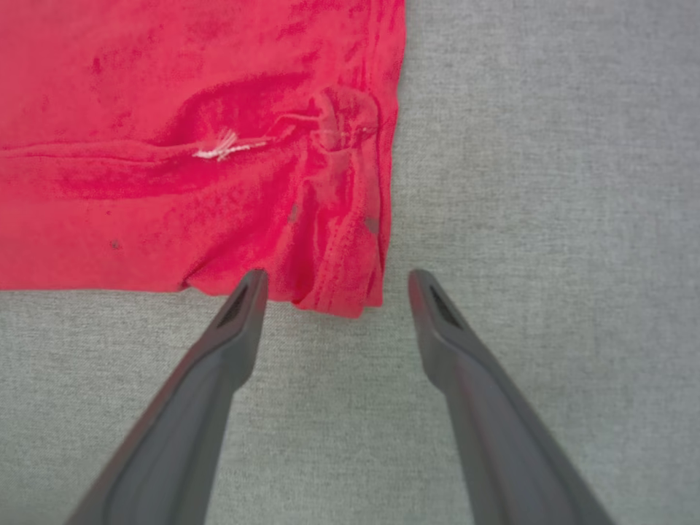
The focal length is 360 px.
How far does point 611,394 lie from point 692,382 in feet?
0.12

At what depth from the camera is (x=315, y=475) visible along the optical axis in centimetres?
15.7

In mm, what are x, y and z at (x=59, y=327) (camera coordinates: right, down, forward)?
(-130, 29, 150)

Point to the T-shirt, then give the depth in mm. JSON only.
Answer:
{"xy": [122, 146], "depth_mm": 139}

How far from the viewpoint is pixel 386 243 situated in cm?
14.8

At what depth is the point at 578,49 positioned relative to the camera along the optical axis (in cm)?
15.7

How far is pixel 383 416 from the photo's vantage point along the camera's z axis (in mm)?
155

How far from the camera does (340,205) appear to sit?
0.14 meters

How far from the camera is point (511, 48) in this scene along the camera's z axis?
156 millimetres

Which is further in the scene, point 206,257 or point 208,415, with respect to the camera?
point 206,257

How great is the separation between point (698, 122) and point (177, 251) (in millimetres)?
230

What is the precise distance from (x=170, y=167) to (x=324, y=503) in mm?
159

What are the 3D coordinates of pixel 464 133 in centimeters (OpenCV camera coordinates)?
(4.9, -5.5, 15.3)

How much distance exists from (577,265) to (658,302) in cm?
4.0

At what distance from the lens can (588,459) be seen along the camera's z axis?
0.522 feet

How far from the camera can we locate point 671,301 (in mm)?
156

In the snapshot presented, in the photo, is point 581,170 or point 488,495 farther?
point 581,170
